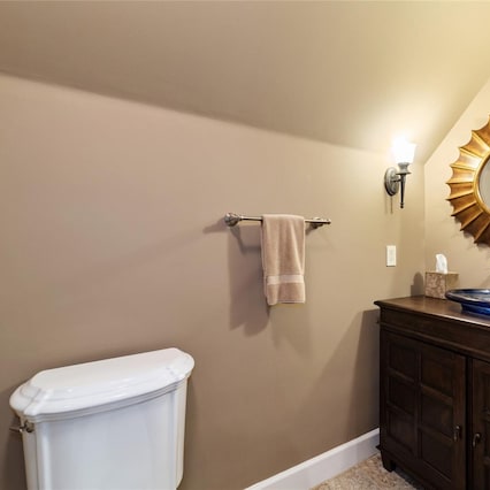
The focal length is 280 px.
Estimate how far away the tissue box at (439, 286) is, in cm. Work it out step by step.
Endpoints: (424, 285), (457, 285)
True size ≈ 19.9 cm
Apparent size = 457 − 424 = 33 px
Distance = focal length × true size / apparent size = 280 × 19.9 / 33 = 168.8 cm
